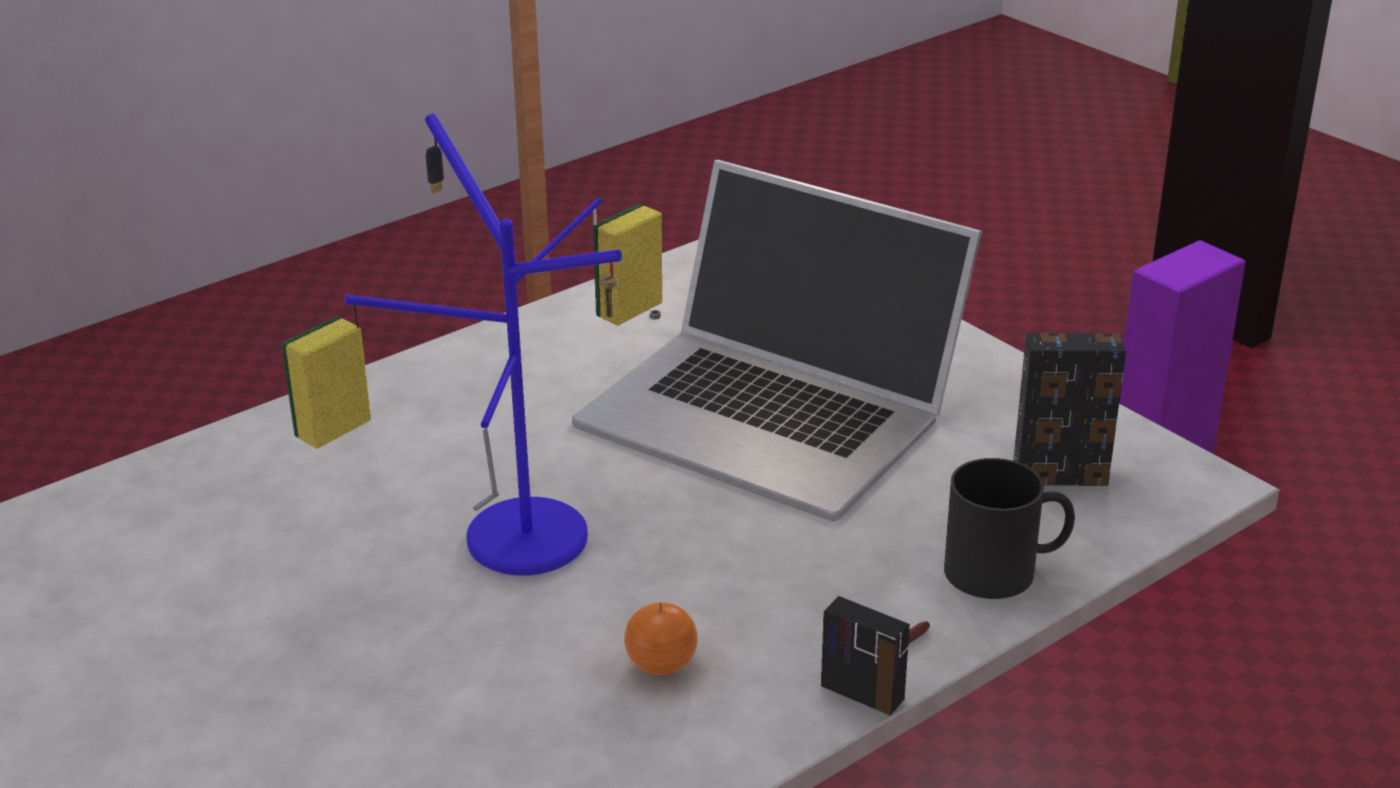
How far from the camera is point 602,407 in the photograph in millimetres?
2148

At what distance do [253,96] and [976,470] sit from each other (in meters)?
2.72

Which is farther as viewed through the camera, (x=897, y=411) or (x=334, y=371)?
(x=897, y=411)

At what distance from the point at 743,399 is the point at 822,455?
0.14m

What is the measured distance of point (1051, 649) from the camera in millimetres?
3188

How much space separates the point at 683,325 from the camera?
7.515ft

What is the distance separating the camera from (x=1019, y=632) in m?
1.82

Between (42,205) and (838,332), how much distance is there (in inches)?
93.47

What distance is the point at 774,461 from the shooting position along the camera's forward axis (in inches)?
80.82

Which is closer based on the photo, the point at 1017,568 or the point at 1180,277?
the point at 1017,568

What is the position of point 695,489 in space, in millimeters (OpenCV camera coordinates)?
(-5, 103, 2029)

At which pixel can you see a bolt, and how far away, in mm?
(609, 285), 1724 mm

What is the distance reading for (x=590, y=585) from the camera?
6.195 ft

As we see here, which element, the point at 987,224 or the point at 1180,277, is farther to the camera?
the point at 987,224

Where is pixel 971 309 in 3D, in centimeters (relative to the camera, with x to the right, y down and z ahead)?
(60.4, -18.8, 417.9)

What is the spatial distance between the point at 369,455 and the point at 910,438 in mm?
602

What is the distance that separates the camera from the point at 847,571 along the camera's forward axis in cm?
190.5

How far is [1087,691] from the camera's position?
3097mm

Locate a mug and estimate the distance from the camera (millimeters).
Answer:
(994,536), 1825 millimeters
